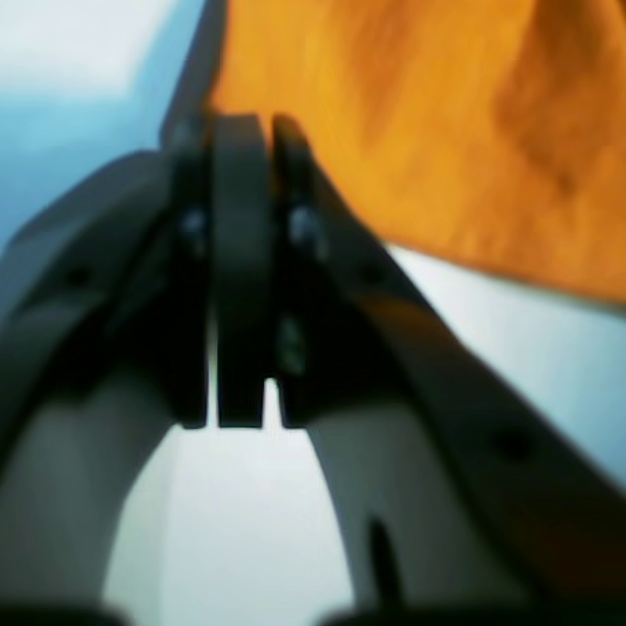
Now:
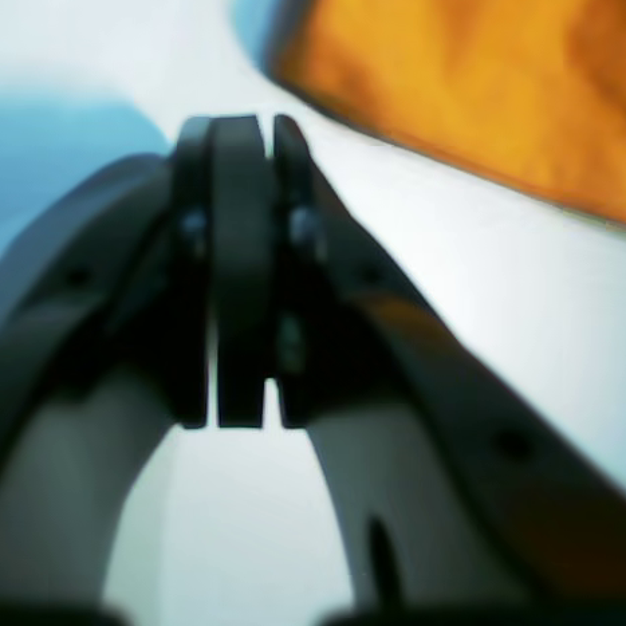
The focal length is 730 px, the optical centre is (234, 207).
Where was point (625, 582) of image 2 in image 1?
on the gripper
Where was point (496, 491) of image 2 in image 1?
on the gripper
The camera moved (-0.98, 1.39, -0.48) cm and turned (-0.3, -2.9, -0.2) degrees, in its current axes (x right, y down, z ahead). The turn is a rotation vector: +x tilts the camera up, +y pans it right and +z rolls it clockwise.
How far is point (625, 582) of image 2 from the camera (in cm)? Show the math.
In image 1: it moves with the camera, so can't triangulate
Estimated depth ≈ 5.1 cm
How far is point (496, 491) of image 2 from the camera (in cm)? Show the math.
In image 1: it moves with the camera, so can't triangulate
Estimated depth ≈ 5.8 cm
